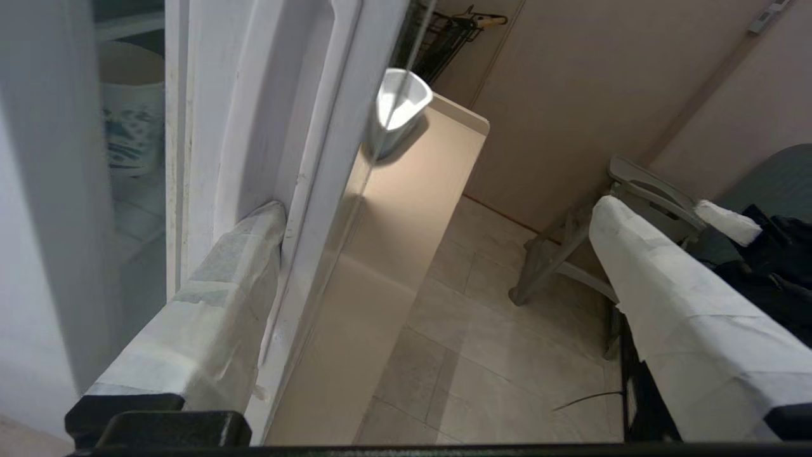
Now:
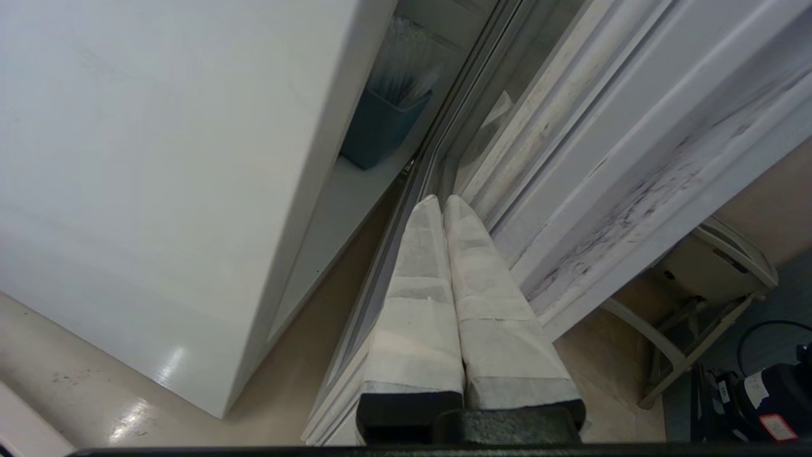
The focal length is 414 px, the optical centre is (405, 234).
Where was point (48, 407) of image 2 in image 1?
out of view
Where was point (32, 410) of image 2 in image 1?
out of view
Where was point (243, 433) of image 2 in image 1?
out of view
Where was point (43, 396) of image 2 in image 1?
out of view
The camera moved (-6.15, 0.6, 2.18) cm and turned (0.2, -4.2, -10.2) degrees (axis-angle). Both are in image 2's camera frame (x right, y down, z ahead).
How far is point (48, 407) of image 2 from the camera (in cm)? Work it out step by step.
In image 1: out of view, so can't triangulate
Depth by eye ~ 23.1 cm
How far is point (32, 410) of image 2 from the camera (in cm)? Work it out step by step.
In image 1: out of view, so can't triangulate
Depth by eye ~ 22.7 cm
